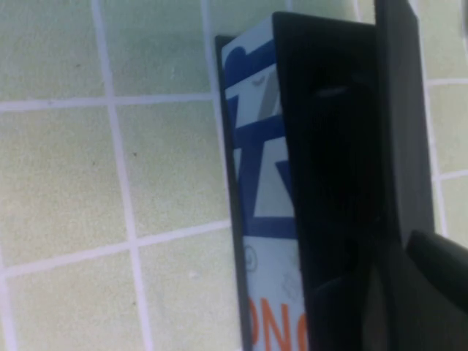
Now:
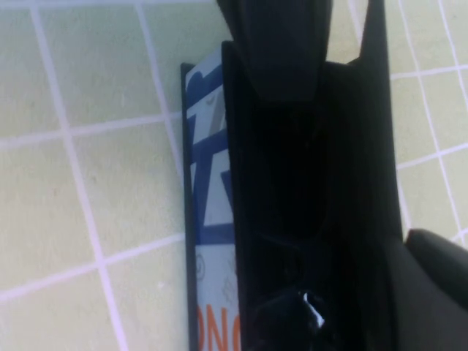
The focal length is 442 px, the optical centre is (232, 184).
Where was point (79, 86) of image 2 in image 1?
[128, 52]
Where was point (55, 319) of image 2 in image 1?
[81, 300]
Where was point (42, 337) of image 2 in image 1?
[65, 318]
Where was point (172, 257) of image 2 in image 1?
[206, 246]
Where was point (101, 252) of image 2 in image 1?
[134, 233]
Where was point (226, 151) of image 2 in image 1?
[282, 139]
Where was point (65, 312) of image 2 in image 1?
[92, 293]
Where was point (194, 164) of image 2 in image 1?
[239, 149]
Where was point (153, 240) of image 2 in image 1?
[188, 225]
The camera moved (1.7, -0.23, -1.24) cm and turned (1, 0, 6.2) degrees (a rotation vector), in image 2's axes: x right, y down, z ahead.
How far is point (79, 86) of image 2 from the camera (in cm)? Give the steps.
In image 1: (128, 52)
Lens distortion: small
With the camera's turn undone = (128, 52) rotated by (-1, 0, -6.2) degrees = (115, 72)
Shift in x = 115 - 79 = 36 px
Pixels from centre = 115 - 232 = -117 px
Depth = (focal length * move right - pixels from centre * move ahead) / shift = (442 * 1.7 - (-117) * (-1.24)) / 36 = (751.4 - 145.08) / 36 = 606.32 / 36 = 16.8 cm
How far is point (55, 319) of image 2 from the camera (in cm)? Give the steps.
In image 1: (81, 300)
Lens distortion: small
With the camera's turn undone = (81, 300) rotated by (-1, 0, -6.2) degrees = (94, 324)
Shift in x = 94 - 55 = 39 px
Pixels from centre = 94 - 232 = -138 px
Depth = (focal length * move right - pixels from centre * move ahead) / shift = (442 * 1.7 - (-138) * (-1.24)) / 39 = (751.4 - 171.12) / 39 = 580.28 / 39 = 14.9 cm
